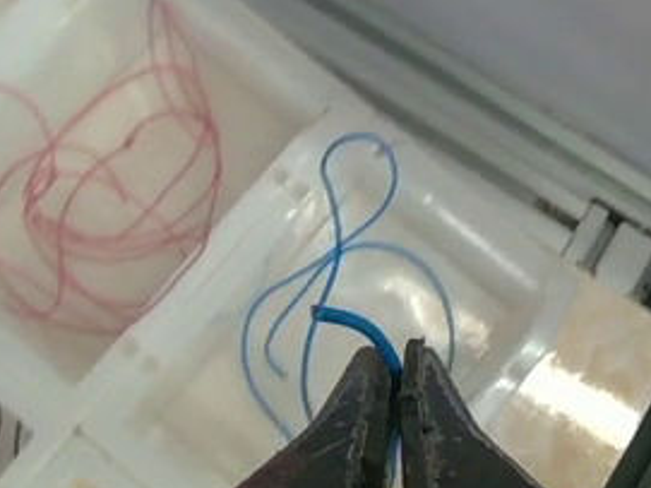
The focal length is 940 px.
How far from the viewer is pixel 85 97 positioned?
1.452 feet

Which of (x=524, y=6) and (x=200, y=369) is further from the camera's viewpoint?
(x=200, y=369)

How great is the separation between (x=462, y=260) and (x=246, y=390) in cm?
11.7

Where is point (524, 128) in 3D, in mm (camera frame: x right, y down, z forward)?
(109, -63, 504)

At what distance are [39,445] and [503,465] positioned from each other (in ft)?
0.99

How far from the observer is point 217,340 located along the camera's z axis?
1.458ft

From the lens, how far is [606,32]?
39.3 centimetres

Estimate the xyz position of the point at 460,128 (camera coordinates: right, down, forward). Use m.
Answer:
(0.072, -0.061, 0.497)

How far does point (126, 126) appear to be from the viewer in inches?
18.10

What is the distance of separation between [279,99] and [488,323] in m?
0.14

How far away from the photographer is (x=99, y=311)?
0.45 metres

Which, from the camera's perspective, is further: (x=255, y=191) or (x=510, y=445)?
(x=510, y=445)

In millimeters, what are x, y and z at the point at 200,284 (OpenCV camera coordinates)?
(-48, 16, 373)

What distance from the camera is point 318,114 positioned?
41.7 centimetres

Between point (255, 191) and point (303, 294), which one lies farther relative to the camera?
point (303, 294)

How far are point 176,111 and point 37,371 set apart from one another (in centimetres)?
14.9

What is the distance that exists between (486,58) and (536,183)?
0.235 feet

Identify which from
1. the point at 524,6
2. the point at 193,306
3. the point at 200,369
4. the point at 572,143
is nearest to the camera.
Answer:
the point at 193,306

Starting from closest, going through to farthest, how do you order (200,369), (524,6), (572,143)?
(524,6) → (200,369) → (572,143)

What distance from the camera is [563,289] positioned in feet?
1.32

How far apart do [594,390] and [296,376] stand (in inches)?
5.59

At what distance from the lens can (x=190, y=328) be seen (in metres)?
0.37

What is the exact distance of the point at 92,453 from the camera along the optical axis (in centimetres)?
36.5
